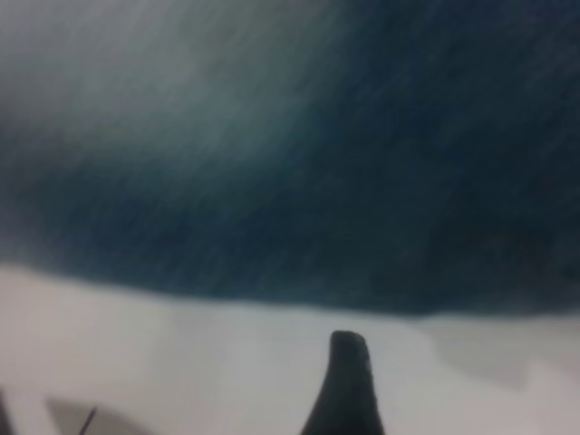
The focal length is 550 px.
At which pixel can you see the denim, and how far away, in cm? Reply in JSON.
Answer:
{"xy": [318, 164], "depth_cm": 17.5}

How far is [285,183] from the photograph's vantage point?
0.603ft

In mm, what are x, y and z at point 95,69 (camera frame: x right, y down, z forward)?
(-68, -55, 200)

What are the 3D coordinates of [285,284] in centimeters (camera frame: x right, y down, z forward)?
(0.0, 2.3, 20.1)

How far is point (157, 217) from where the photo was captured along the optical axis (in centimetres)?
21.5

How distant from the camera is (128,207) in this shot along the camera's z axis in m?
0.22

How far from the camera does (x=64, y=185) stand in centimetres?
23.1

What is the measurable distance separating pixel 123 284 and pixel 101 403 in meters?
0.08

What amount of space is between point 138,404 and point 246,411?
0.06 m

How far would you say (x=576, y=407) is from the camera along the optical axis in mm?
168

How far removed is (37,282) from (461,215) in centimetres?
20.1

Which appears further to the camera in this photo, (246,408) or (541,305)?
(246,408)

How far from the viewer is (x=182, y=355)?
0.784ft

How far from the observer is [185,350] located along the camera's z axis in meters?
0.24

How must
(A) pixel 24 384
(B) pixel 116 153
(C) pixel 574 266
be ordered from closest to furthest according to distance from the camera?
1. (C) pixel 574 266
2. (B) pixel 116 153
3. (A) pixel 24 384

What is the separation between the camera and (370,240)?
7.02 inches

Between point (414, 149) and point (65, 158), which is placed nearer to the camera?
point (414, 149)

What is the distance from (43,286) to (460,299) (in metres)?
0.19
